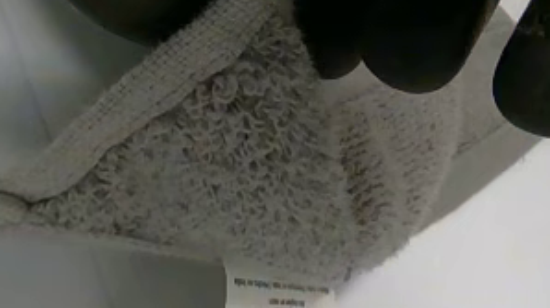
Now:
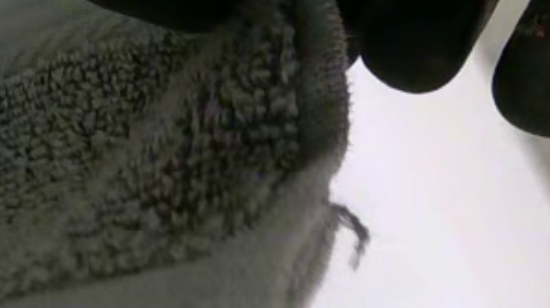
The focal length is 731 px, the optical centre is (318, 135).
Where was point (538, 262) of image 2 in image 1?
out of view
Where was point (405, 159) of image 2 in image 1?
out of view
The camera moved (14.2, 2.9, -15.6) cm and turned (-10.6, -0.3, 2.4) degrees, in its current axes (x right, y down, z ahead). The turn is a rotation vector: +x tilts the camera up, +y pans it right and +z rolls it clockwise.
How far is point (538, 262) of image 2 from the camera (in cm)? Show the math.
Same point in image 1: out of view, so can't triangulate
Depth by eye ≈ 66.1 cm
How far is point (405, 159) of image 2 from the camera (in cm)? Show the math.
Same point in image 1: out of view, so can't triangulate
Depth by eye ≈ 58.0 cm
